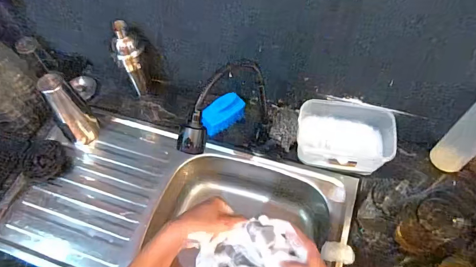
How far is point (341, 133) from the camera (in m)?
0.705
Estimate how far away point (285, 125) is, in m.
0.754
